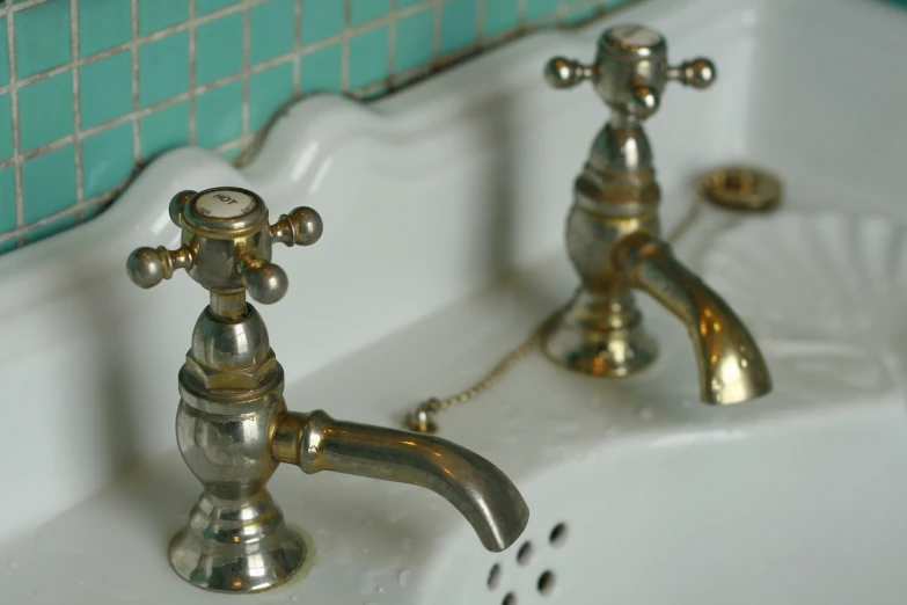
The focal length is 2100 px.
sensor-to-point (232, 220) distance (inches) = 28
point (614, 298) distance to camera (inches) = 36
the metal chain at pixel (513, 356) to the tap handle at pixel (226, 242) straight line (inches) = 9
